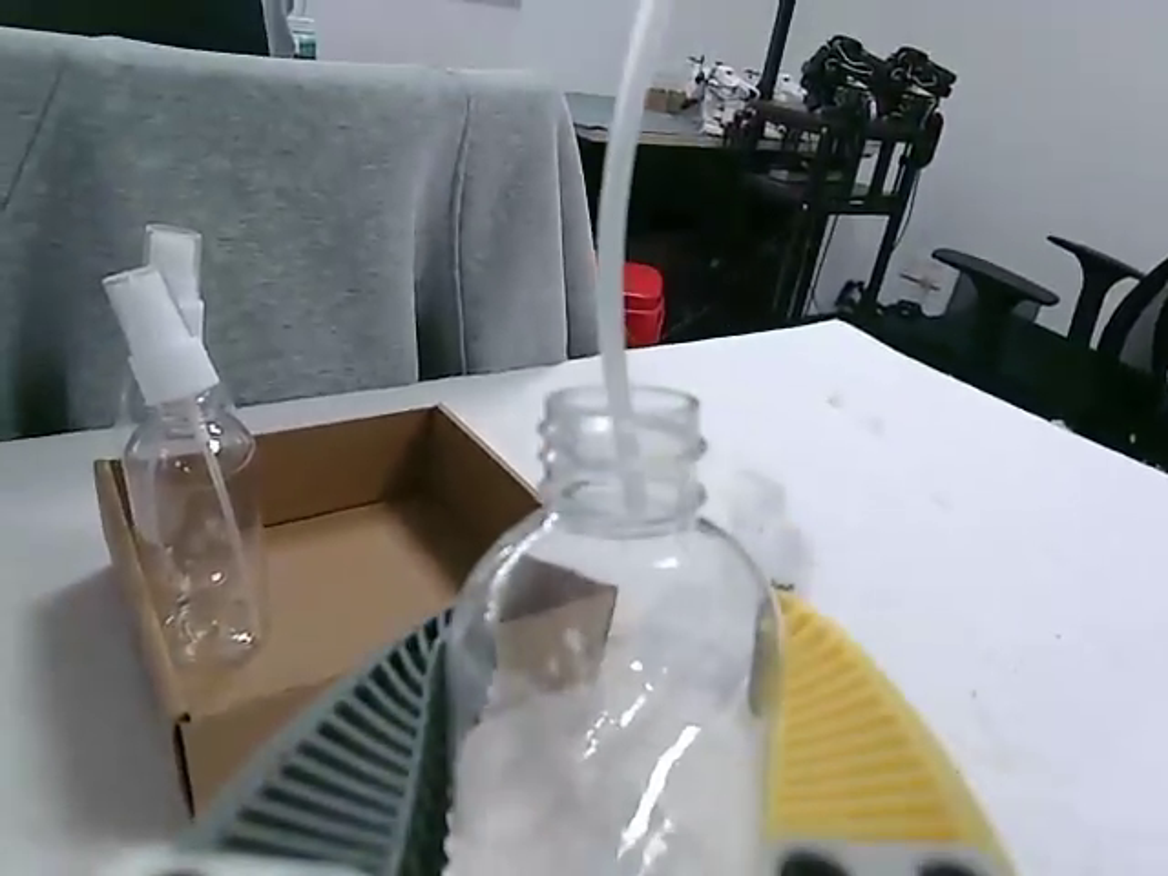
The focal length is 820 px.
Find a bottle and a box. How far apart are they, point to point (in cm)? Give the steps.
Bottle: at (614, 630), depth: about 10.3 cm
Box: at (384, 506), depth: about 42.1 cm
Difference across the image: about 10.8 cm
Depth difference = 42.1 - 10.3 = 31.8 cm
Distance = sqrt(difference across the image^2 + depth difference^2) = sqrt(10.8^2 + 31.8^2) = 33.6 cm
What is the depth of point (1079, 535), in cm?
47.6
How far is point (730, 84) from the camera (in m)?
1.931
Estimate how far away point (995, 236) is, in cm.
215.7
